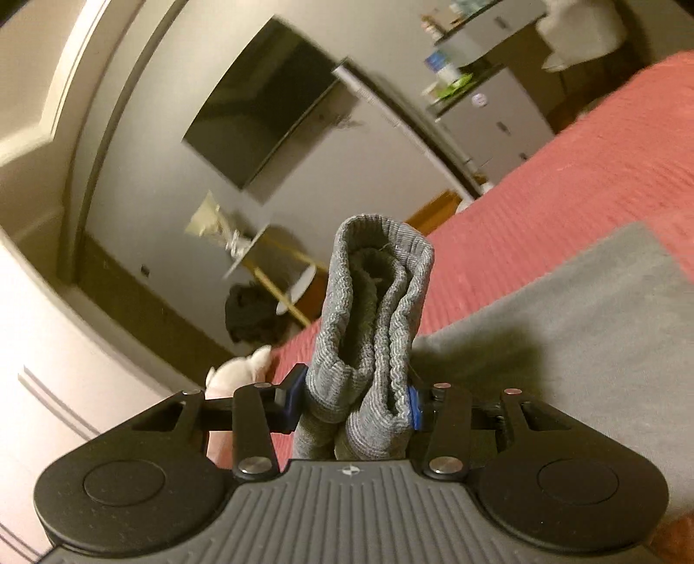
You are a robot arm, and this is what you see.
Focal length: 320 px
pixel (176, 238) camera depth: 7.7 feet
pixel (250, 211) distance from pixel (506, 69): 6.0 feet
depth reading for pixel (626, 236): 0.7 feet
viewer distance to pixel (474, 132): 4.0 feet
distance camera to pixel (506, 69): 3.3 feet
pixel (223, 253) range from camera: 7.7 feet
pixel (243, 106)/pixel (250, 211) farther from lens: pixel (250, 211)
